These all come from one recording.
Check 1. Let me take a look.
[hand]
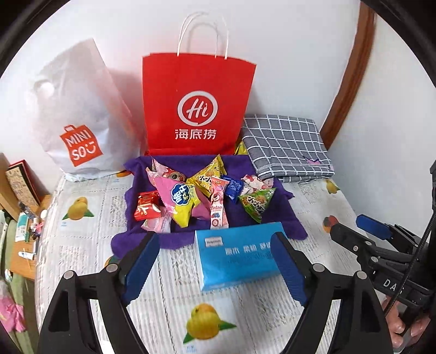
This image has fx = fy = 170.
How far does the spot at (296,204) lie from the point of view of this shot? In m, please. Depth: 0.40 meters.
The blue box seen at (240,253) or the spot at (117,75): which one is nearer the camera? The blue box seen at (240,253), I think.
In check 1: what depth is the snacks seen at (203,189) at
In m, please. The camera is 0.36 meters from the snacks seen at (203,189).
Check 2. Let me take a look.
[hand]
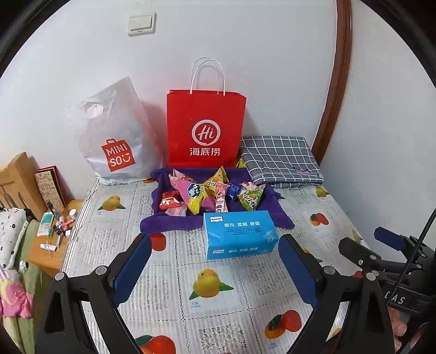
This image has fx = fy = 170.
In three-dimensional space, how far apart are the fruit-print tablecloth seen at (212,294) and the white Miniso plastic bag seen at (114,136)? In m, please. ~0.44 meters
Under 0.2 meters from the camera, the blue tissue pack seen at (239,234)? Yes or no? no
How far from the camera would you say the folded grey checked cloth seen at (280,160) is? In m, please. Depth: 0.60 meters.
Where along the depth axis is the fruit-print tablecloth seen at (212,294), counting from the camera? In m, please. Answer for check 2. 0.28 meters from the camera.
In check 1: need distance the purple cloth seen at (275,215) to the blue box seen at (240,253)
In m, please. I'd say 0.16 meters.
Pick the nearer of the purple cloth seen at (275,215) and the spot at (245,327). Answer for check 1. The spot at (245,327), I think.
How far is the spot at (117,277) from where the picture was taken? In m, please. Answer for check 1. About 0.06 meters from the camera.
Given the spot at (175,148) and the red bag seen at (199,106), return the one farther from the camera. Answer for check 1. I'd go with the spot at (175,148).
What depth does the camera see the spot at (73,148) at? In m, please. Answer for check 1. Close to 0.27 meters.
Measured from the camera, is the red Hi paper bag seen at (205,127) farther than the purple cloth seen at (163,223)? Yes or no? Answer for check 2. yes
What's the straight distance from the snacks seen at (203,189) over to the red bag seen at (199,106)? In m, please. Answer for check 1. I'd say 0.18 meters.
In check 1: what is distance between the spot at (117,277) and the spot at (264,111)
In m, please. Estimated: 0.56 meters.
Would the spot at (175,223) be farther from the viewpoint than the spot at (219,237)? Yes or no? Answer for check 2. yes
